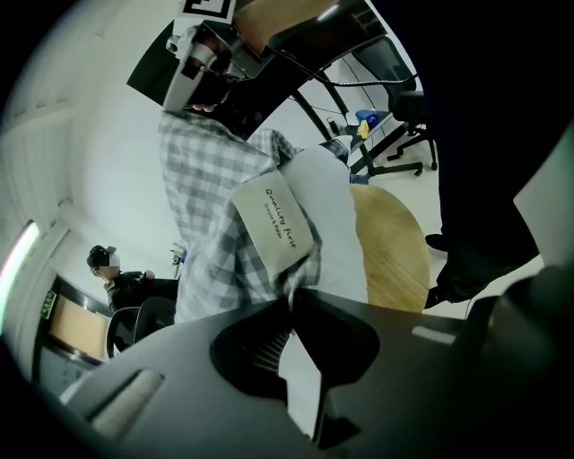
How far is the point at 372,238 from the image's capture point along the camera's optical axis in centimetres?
28.5

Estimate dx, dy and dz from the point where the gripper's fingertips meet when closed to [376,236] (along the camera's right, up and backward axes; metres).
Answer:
(0.193, 0.030, -0.172)

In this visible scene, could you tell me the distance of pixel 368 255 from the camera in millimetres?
276

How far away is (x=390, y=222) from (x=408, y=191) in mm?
954

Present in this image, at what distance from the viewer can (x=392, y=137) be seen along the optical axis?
106.0 cm

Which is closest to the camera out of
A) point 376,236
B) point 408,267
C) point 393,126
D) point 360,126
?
point 408,267

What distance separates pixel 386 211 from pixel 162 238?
2.04 metres

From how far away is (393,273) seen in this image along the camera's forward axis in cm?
22.4

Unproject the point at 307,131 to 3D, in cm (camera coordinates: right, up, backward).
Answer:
(14.6, 76.9, -96.3)

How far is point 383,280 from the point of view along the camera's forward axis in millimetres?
231

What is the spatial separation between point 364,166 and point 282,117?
93.2cm

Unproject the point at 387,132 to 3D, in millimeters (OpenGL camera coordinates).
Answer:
(988, 950, -1026)

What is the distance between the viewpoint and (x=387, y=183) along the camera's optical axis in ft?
3.29

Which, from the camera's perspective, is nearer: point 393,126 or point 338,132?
point 338,132

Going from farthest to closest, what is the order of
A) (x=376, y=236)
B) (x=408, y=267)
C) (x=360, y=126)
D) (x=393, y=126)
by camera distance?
(x=393, y=126), (x=360, y=126), (x=376, y=236), (x=408, y=267)

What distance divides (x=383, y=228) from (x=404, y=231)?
0.05m

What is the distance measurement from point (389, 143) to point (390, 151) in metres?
0.11

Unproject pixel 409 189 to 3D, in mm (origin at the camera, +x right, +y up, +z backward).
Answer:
(954, 289, -847)

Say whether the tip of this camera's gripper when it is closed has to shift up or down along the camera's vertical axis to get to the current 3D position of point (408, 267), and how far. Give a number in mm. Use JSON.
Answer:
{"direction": "down", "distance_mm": 28}

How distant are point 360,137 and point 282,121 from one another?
1.995ft

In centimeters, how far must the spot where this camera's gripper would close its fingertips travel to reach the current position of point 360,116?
94.0

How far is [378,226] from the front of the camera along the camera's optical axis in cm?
28.7

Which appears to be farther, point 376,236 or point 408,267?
point 376,236

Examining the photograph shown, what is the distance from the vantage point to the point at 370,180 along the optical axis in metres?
1.12

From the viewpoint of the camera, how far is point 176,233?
1.30 m
